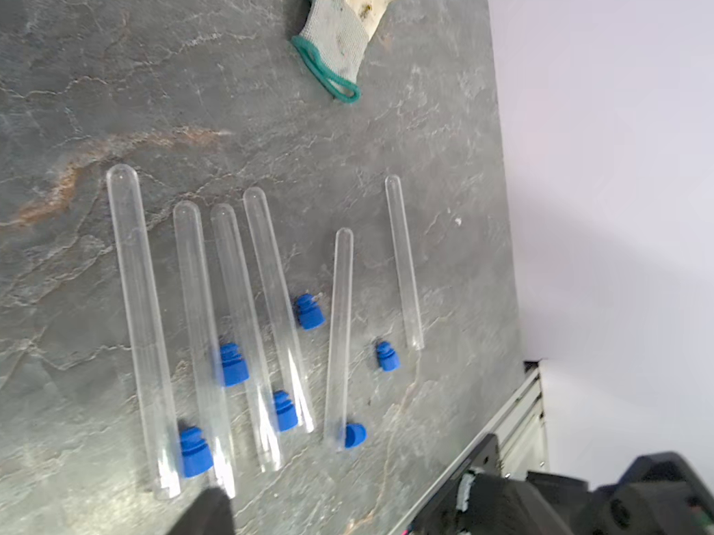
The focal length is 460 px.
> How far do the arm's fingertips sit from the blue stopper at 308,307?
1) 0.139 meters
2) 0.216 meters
2
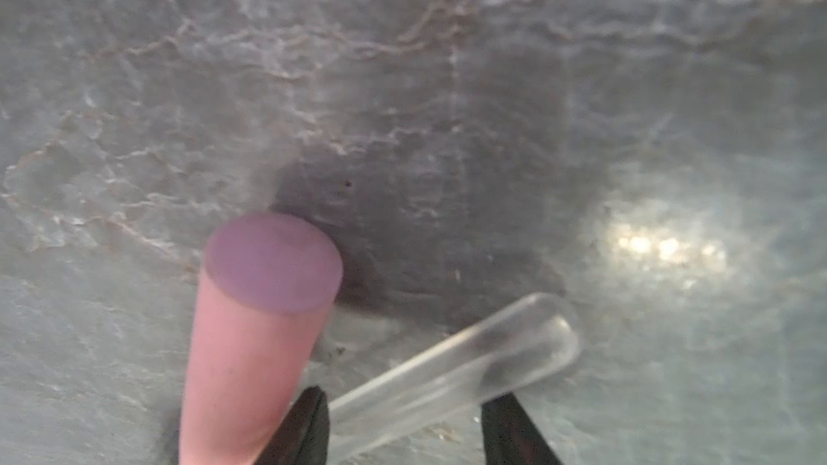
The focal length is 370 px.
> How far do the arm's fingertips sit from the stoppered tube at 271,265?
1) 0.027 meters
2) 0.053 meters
2
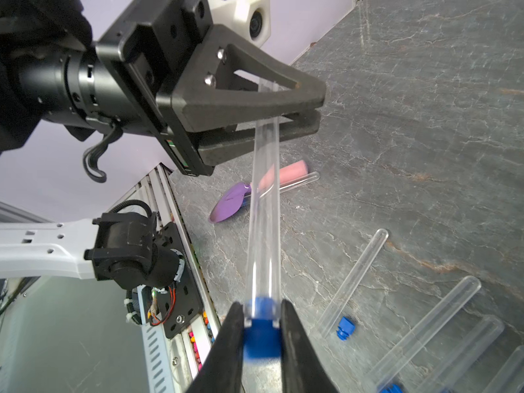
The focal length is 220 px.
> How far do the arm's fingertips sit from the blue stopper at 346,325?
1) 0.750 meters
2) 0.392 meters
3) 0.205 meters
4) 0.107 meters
3
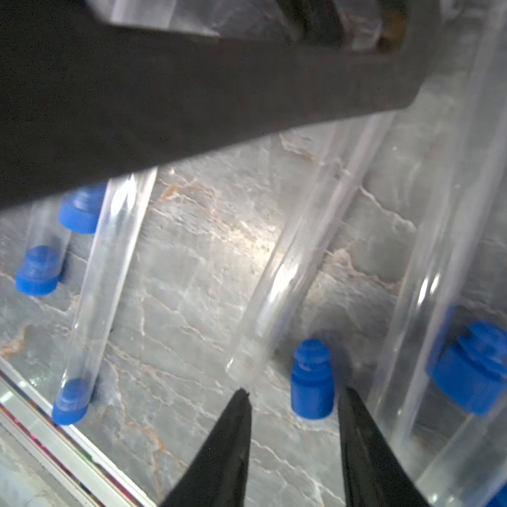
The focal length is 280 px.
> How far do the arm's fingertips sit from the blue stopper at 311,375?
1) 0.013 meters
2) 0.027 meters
1
